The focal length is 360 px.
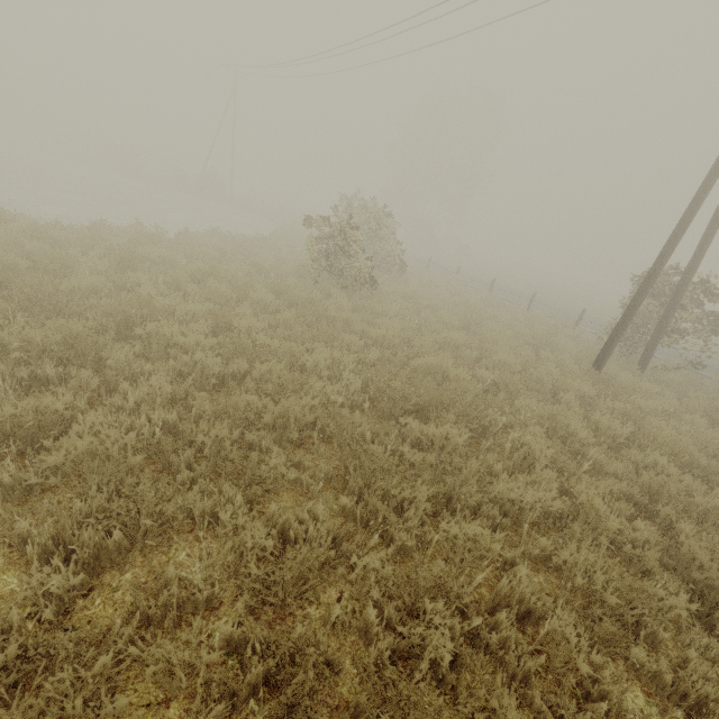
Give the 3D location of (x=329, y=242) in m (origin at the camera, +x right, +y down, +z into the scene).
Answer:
(-0.92, -3.65, 11.16)

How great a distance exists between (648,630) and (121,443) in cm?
500

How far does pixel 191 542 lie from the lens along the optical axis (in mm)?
3146

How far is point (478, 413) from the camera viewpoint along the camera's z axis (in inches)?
227

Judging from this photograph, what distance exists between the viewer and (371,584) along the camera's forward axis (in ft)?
10.5

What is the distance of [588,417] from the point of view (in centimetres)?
741

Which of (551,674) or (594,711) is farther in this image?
(551,674)

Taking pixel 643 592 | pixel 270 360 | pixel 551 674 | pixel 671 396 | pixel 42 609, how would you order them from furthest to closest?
pixel 671 396 → pixel 270 360 → pixel 643 592 → pixel 551 674 → pixel 42 609

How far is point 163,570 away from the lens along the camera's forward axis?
2.75 meters

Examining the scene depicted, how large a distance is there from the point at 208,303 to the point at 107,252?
4216 mm

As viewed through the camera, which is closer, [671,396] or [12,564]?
[12,564]

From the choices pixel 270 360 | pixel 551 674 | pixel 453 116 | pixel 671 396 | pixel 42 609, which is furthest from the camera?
pixel 453 116

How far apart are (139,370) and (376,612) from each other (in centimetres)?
410

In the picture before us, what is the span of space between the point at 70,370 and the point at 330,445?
3.43 m

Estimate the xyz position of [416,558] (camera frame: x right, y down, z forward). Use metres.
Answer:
(0.51, 1.80, 3.25)

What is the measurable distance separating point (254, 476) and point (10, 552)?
1850 mm

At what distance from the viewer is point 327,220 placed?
11.3m

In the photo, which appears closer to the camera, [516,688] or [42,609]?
[42,609]

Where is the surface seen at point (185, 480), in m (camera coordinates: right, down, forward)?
(-1.72, 1.20, 3.56)

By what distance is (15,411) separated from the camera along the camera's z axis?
3.33 metres

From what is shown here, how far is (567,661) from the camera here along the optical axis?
9.83 feet

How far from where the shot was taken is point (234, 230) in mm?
22531
